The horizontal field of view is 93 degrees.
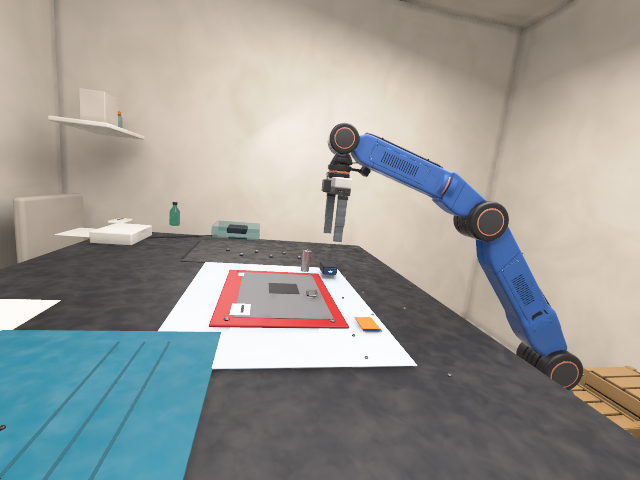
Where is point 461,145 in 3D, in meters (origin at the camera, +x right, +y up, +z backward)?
(1.219, 0.814, -2.629)

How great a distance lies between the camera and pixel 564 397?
62.8 centimetres

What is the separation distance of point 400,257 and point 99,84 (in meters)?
2.609

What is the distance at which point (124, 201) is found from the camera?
88.07 inches

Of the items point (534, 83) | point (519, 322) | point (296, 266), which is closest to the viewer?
point (519, 322)

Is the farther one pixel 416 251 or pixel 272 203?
pixel 416 251

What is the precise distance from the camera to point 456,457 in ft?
1.491

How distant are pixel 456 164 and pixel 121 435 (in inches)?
111.18

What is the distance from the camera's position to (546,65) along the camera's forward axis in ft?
7.508

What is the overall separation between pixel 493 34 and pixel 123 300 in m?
3.159

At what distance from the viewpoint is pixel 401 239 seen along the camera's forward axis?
2.696 meters

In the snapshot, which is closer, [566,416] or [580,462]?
[580,462]

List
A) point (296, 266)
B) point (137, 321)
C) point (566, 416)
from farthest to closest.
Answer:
point (296, 266) → point (137, 321) → point (566, 416)

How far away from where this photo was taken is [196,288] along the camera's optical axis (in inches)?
39.05

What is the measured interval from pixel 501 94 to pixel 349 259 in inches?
85.03

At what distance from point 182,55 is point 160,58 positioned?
0.485ft

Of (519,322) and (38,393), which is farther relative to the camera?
(519,322)

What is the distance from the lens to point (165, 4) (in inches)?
80.81

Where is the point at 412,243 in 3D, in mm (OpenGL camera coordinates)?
(825, -31, -2723)

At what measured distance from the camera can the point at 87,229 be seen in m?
1.675

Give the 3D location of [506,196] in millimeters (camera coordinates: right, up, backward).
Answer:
(1576, 367, -2579)

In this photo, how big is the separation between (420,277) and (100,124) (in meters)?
2.580

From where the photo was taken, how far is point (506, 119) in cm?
263.5
